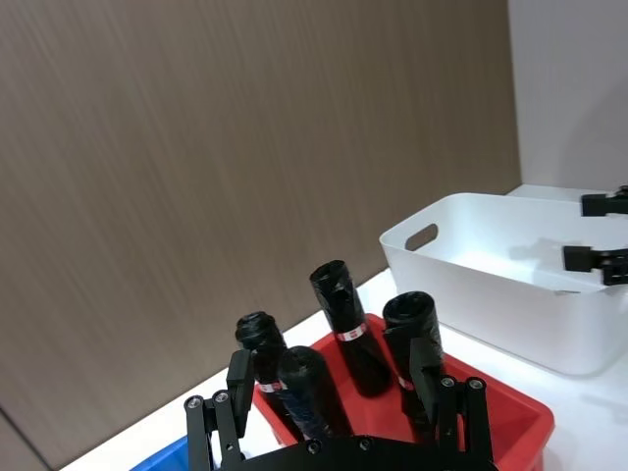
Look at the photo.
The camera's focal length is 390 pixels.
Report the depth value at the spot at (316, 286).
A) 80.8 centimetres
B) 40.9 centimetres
B
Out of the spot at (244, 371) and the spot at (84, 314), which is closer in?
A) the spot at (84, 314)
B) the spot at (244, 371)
B
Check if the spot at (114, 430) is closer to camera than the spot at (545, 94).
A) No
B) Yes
B
